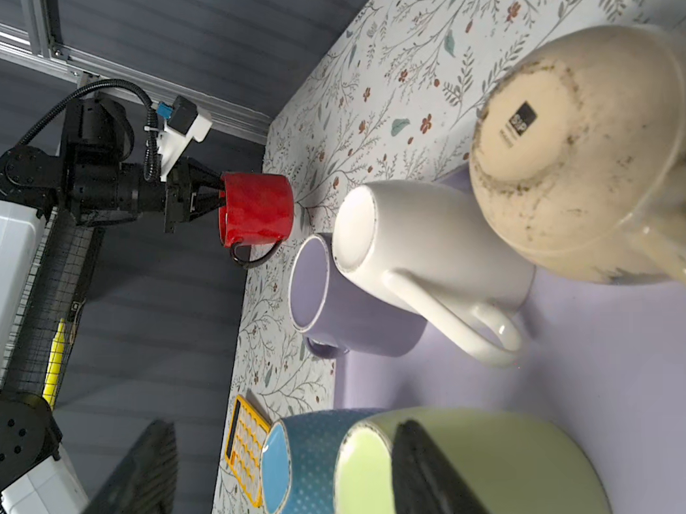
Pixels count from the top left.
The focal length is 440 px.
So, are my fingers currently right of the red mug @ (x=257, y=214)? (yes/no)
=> yes
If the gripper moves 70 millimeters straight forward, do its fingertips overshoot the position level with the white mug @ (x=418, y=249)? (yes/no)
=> no
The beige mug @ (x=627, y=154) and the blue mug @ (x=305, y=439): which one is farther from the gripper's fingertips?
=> the blue mug
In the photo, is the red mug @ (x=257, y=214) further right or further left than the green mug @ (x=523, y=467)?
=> left
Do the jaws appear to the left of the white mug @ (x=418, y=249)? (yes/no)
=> yes
